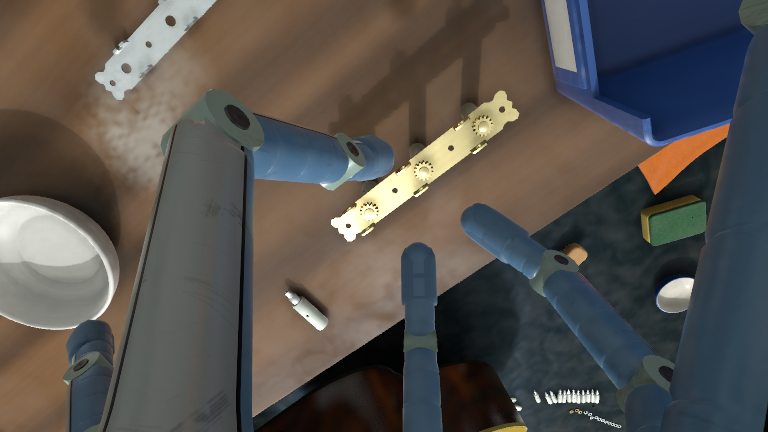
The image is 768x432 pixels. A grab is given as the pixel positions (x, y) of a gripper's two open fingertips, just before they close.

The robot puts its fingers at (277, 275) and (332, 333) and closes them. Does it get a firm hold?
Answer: Yes

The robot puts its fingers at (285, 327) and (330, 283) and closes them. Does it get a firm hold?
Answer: Yes

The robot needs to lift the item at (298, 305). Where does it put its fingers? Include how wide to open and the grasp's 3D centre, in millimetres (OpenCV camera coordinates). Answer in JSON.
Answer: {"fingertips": [[290, 317], [323, 292]], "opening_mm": 31, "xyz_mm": [-51, 59, 283]}

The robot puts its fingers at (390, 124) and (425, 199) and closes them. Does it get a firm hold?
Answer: Yes

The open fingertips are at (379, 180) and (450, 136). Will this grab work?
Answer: No

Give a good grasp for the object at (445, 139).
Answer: [[393, 129], [436, 183]]

